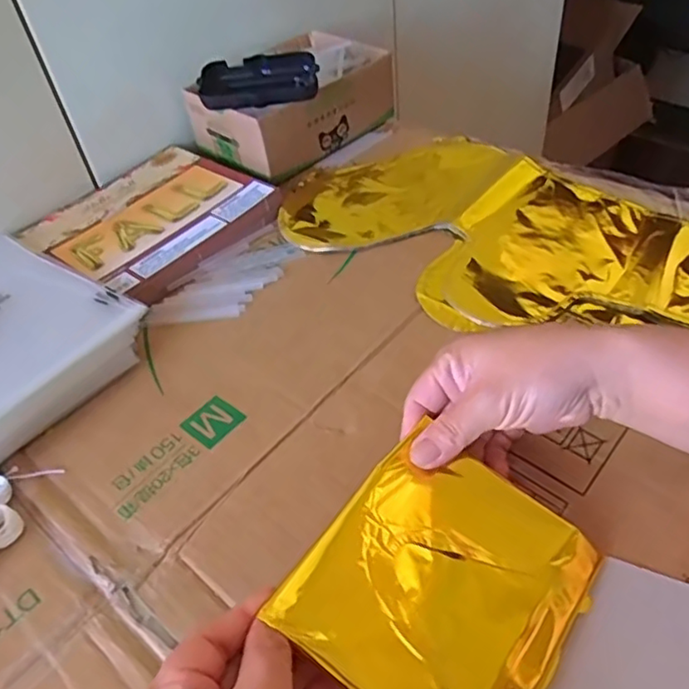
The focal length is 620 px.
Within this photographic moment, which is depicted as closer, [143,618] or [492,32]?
[143,618]

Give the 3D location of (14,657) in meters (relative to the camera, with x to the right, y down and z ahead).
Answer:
(-0.172, 0.163, 0.326)

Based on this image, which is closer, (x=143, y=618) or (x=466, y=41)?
(x=143, y=618)

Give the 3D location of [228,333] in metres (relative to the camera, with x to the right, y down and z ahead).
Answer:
(-0.089, -0.009, 0.479)

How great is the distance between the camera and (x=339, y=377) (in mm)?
436

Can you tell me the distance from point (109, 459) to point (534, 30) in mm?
1189

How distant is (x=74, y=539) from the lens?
371 millimetres

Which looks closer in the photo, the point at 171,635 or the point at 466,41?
the point at 171,635

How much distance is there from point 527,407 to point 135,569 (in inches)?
9.22

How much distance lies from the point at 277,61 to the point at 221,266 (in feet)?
0.718

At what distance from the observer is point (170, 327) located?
0.486 metres

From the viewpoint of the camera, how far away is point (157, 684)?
0.246 meters

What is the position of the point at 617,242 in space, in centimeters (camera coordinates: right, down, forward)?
(22.0, -8.2, 50.4)

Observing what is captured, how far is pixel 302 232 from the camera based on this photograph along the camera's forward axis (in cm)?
56.0

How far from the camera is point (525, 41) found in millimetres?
1246

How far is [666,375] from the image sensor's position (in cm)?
31.2

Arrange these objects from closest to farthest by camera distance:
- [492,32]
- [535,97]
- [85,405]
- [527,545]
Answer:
[527,545], [85,405], [492,32], [535,97]

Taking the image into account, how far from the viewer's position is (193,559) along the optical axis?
1.156 feet

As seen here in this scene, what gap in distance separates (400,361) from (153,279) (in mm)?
224

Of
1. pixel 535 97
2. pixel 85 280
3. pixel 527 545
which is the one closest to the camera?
pixel 527 545

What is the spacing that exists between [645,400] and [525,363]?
0.063 m

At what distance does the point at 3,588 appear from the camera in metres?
0.355

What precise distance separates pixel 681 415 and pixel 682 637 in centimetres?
10.9
